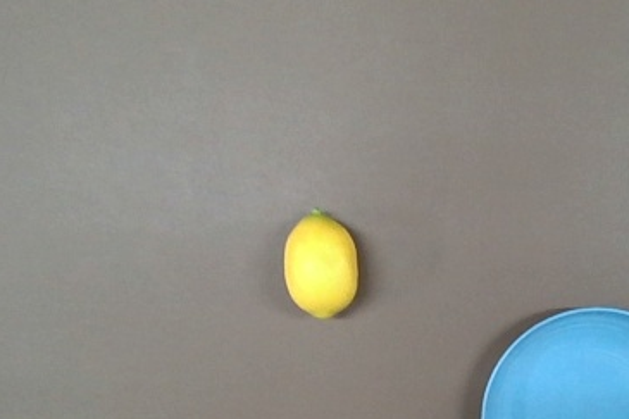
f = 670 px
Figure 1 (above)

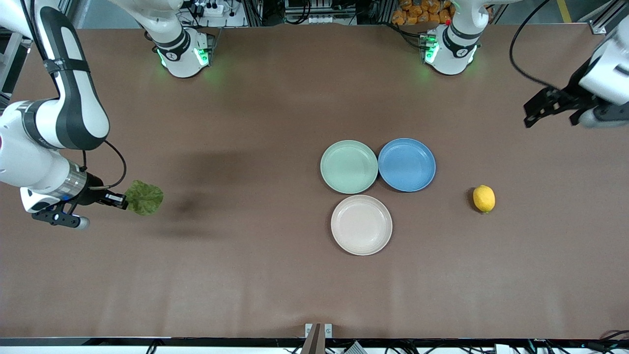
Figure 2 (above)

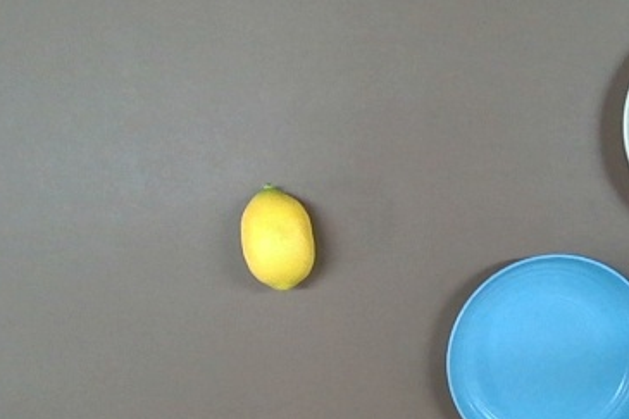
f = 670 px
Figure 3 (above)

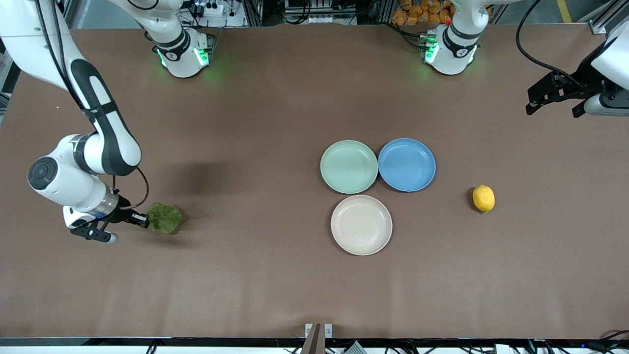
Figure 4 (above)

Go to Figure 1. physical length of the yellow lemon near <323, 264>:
9 cm
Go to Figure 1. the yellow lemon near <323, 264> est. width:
6 cm
